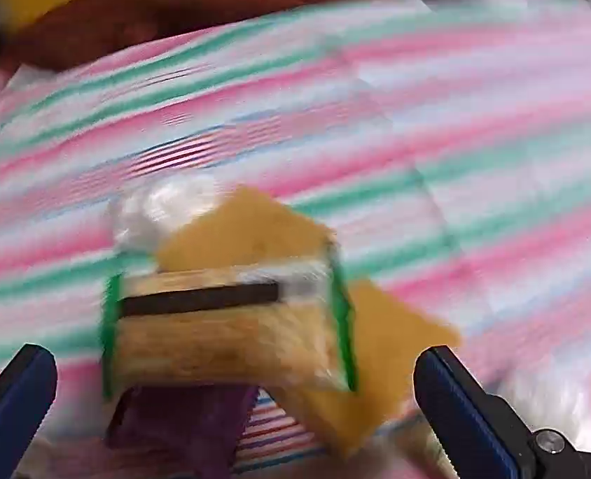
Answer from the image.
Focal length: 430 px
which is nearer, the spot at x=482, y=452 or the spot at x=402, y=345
The spot at x=482, y=452.
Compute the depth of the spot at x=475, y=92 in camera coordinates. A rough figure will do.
11 in.
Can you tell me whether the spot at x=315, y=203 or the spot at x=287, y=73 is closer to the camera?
The spot at x=315, y=203.
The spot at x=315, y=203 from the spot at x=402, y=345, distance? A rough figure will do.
4 in.
